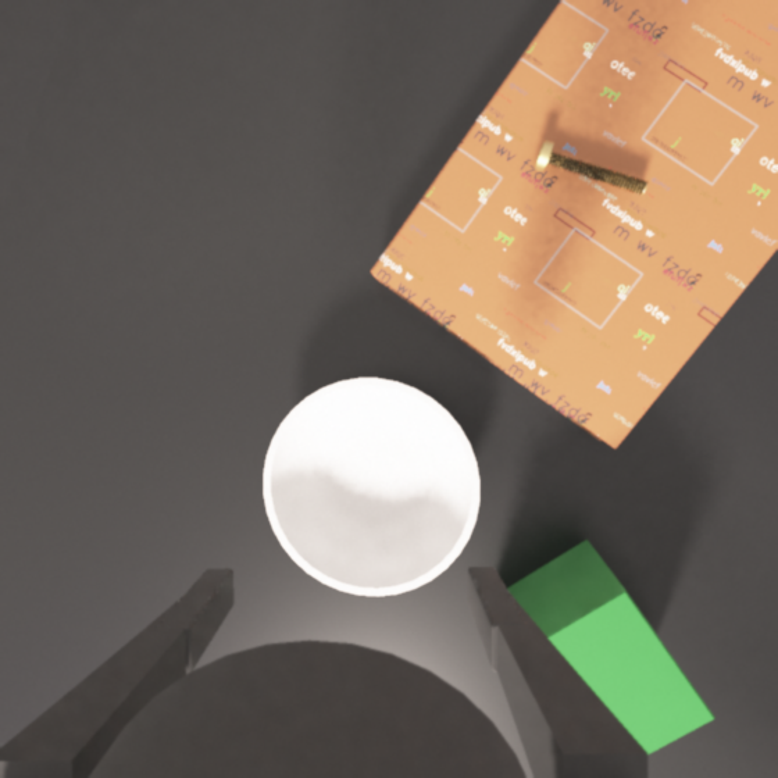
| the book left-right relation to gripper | right |
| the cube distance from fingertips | 3.9 inches |
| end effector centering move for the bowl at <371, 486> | right by 0.2 inches / up by 0.5 inches |
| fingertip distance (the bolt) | 7.1 inches |
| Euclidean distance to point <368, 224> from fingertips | 6.5 inches |
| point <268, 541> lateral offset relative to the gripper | left by 1.9 inches |
